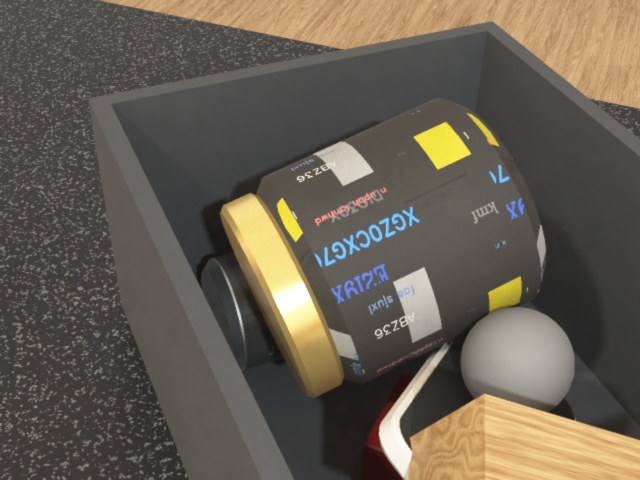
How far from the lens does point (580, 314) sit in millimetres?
431

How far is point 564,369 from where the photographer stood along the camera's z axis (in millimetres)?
314

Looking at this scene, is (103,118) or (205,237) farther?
(205,237)

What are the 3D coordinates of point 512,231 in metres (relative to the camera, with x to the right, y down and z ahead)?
(0.066, -0.003, 0.316)

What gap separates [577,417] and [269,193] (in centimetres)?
18.5

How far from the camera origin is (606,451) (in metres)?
0.261

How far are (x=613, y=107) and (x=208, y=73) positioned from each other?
280mm

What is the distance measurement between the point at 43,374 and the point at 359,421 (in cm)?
14.9

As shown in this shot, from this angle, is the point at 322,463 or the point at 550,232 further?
the point at 550,232

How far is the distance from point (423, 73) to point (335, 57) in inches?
1.94

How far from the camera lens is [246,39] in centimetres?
68.9

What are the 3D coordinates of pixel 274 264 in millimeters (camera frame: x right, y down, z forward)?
(-15, 8, 308)

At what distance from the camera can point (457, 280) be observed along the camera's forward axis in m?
0.315

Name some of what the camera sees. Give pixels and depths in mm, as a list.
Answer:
- jar (387,244): 308 mm

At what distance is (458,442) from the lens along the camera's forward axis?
0.840 ft

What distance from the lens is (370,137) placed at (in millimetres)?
333

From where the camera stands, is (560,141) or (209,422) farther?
(560,141)

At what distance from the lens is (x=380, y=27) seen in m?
2.461
